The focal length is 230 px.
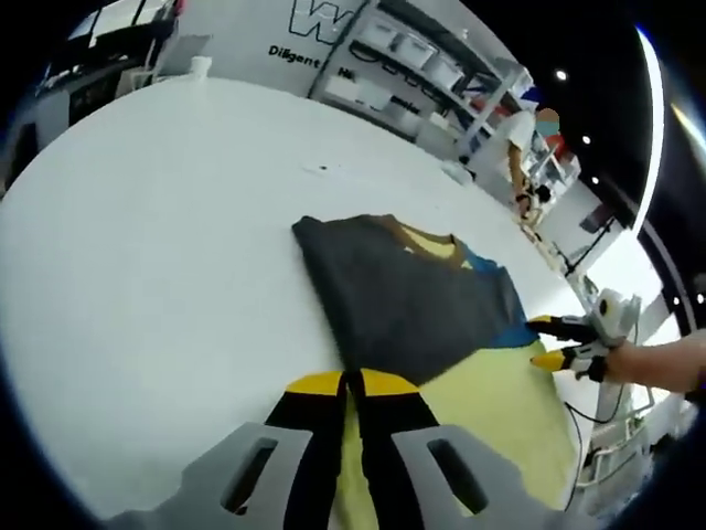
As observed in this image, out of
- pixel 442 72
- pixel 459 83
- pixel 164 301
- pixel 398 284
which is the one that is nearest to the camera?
pixel 164 301

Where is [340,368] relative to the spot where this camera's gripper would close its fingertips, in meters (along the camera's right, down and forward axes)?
(-0.008, 0.010, 0.004)

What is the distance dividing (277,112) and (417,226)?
384mm

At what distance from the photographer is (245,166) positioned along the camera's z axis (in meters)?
0.218

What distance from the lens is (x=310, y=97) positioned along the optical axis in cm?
185.1

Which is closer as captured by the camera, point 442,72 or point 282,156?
point 282,156

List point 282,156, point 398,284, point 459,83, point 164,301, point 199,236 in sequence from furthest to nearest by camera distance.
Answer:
point 459,83, point 282,156, point 398,284, point 199,236, point 164,301

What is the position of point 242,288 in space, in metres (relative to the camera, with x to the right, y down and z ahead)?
(-0.071, 0.015, 0.132)

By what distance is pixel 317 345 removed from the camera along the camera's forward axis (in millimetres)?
133

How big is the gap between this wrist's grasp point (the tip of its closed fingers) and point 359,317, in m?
0.031

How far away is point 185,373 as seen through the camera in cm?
8.3

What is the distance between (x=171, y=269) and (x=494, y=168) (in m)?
1.558

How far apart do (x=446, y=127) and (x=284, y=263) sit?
7.903 ft

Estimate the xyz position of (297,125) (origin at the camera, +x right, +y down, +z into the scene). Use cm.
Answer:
(-11.7, -27.2, 38.9)

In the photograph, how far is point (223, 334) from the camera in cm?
10.8

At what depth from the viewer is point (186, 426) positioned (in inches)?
2.60

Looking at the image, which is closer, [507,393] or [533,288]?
[507,393]

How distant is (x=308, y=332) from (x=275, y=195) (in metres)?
0.138

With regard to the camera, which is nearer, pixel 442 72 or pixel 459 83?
pixel 442 72

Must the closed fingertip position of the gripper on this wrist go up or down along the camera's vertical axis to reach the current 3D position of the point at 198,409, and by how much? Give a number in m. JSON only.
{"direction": "down", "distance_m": 0.017}

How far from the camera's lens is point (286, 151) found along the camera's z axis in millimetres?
283

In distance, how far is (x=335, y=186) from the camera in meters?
0.277

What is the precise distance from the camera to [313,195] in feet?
0.780

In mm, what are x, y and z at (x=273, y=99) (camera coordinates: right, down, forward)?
(-221, -430, 473)

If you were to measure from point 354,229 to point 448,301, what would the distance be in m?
0.116

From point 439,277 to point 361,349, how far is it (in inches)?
5.50

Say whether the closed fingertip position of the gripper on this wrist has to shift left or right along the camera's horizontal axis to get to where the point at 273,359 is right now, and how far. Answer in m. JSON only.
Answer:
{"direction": "left", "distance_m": 0.043}
